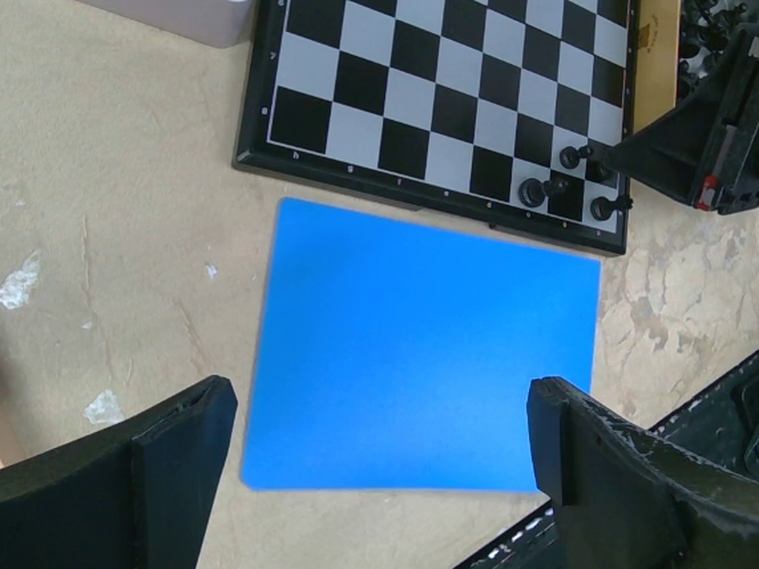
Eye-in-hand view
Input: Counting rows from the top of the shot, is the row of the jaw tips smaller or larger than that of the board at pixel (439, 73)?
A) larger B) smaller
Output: A)
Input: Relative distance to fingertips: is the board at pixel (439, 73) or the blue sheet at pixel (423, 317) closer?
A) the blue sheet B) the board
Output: A)
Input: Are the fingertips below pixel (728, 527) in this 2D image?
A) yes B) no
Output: B)
